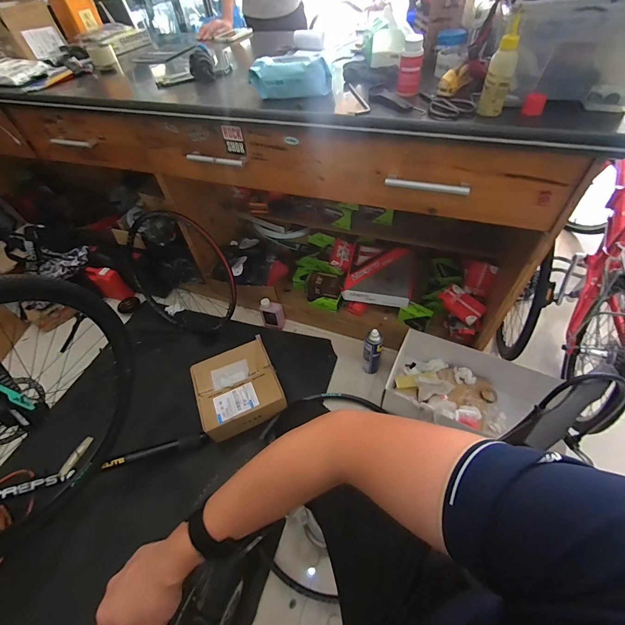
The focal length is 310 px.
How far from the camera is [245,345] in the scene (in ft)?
3.937

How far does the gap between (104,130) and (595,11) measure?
1.242 meters

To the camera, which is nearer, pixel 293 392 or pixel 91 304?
pixel 91 304

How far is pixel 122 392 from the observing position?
1016 millimetres

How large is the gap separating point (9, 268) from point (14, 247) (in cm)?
11.0

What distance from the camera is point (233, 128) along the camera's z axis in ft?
2.671

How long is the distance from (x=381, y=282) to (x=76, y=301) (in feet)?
3.264

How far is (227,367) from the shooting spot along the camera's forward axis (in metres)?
1.159

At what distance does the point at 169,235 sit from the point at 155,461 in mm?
942

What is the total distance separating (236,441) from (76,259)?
4.029 feet

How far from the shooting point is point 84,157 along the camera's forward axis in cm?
112.7

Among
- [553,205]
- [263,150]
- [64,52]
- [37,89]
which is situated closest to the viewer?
[553,205]

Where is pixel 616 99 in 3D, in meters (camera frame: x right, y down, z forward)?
(0.552, -0.388, 0.570)

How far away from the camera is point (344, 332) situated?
1.331m

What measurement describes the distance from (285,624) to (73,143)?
1587 millimetres

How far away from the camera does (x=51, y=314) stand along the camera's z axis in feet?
5.132

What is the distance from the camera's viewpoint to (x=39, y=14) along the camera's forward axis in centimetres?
115.3

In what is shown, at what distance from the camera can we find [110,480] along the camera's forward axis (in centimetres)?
109.2

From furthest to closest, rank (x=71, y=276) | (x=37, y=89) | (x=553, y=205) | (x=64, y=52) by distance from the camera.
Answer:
1. (x=71, y=276)
2. (x=64, y=52)
3. (x=37, y=89)
4. (x=553, y=205)

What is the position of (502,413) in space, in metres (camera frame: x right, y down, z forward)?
(0.656, 0.347, 1.082)

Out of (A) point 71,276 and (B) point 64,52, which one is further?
(A) point 71,276

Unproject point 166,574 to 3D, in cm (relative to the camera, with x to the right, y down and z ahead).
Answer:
(-15.1, 27.0, 32.4)

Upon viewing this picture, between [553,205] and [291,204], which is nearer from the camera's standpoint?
[553,205]
